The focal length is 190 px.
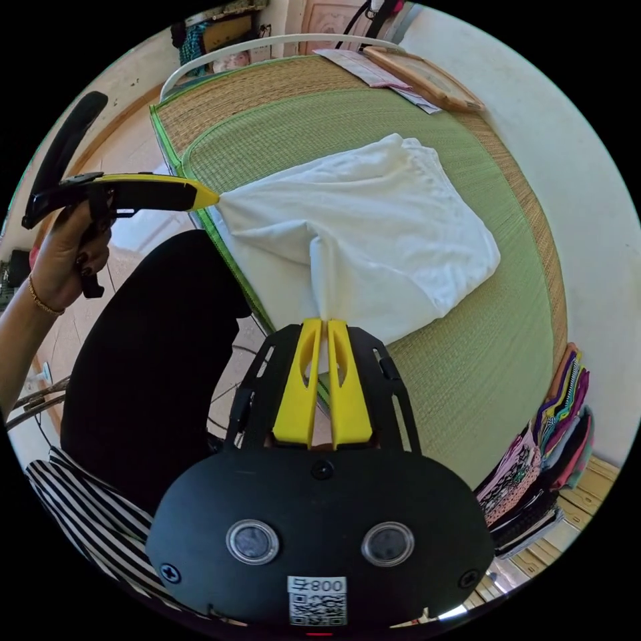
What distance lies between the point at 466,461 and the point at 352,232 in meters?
0.50

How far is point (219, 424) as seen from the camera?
2.713 ft

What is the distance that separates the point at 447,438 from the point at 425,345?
0.19m

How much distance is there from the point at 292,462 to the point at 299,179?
0.26 meters

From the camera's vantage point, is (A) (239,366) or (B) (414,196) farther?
(A) (239,366)

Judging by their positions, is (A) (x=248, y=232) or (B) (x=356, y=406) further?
(A) (x=248, y=232)

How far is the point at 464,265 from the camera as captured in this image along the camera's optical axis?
23.9cm

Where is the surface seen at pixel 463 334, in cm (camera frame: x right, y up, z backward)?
(22.1, -1.3, -24.5)

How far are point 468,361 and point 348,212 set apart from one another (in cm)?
29.1

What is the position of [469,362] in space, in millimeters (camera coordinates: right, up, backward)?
(243, -60, -251)

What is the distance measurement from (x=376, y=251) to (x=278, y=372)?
0.637ft

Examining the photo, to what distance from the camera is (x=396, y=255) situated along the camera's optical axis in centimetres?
21.8

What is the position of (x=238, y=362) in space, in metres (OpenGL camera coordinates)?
(-0.407, -0.174, -0.835)

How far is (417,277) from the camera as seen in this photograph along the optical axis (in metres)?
0.22

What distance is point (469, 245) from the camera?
24.0 centimetres

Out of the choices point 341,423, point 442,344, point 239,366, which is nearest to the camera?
point 341,423

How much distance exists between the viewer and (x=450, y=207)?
0.23 metres

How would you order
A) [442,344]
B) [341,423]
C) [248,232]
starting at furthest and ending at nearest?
1. [442,344]
2. [248,232]
3. [341,423]

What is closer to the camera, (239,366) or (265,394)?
(265,394)

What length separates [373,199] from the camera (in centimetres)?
20.9

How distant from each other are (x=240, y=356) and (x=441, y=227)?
886mm

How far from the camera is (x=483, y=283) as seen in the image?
25.1cm

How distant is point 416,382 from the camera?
235mm
